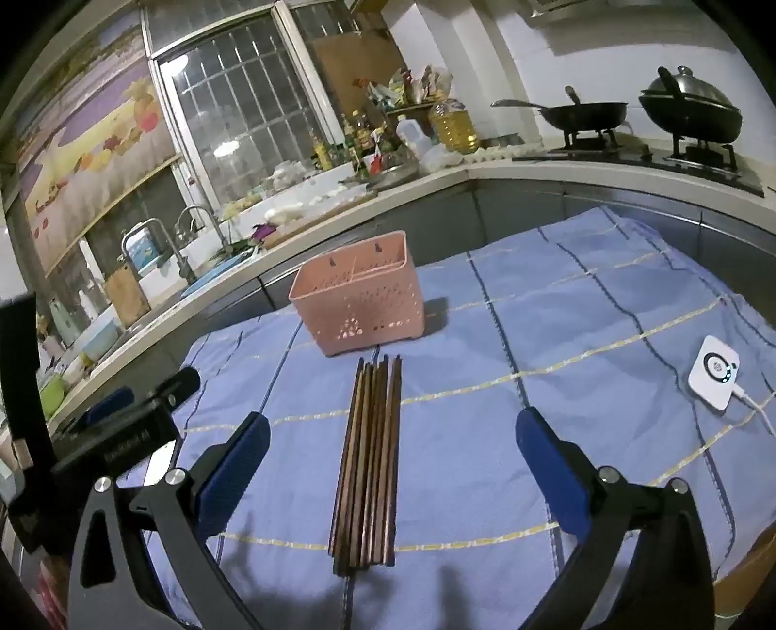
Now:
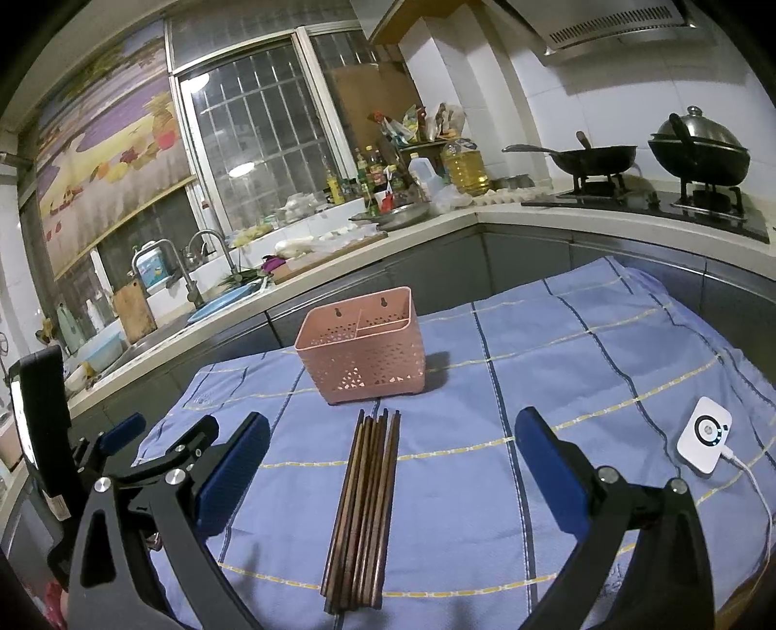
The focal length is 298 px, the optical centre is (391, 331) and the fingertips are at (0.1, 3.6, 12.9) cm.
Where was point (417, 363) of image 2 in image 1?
[415, 304]
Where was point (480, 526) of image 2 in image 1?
[492, 466]
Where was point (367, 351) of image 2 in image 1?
[364, 294]
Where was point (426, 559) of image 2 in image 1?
[438, 506]
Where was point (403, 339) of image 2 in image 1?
[400, 280]
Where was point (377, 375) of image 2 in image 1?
[375, 320]
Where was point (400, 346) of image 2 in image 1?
[398, 286]
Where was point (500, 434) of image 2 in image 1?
[506, 371]
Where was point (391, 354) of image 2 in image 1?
[388, 296]
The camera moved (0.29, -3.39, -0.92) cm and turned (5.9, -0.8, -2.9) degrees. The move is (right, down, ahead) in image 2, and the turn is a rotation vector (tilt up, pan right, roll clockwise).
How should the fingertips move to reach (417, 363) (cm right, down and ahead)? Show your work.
Match in image 1: (415, 304)
Lens distortion: small
Without the rotation = (415, 304) rotated by (-5.9, 0.8, 2.9) degrees = (420, 336)
Disparity in y = 336 − 363 = -27 px
Pixels from centre = 336 − 331 = 5 px
Depth = (focal length × move down − pixels from centre × move ahead) ÷ disparity = (298 × (-3.39) − 5 × (-0.92)) ÷ (-27) = (-1010.22 − (-4.6)) ÷ (-27) = -1005.62 ÷ (-27) = 37.2 cm
Right of the camera = (x − centre x) × depth ÷ focal length = (417 − 391) × 37.2 ÷ 298 = 3.2 cm
Down from the camera = (y − centre y) × depth ÷ focal length = (363 − 331) × 37.2 ÷ 298 = 4.0 cm
From the fingertips = (right, down, depth) − fingertips = (3.2, 4.0, 37.2) − (0.1, 3.6, 12.9) = (3.1, 0.4, 24.3) cm
If I closed now, would that point be between the fingertips? no
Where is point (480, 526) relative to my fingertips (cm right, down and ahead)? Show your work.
Match in image 1: (492, 466)
Lens distortion: too large to triangulate
Estimated depth ≈ 21.7 cm
Right of the camera ≈ 8.0 cm
Down from the camera ≈ 17.5 cm
From the fingertips = (right, down, depth) − fingertips = (8.0, 17.5, 21.7) − (0.1, 3.6, 12.9) = (7.9, 13.9, 8.8) cm
If I closed now, would that point be between the fingertips? no
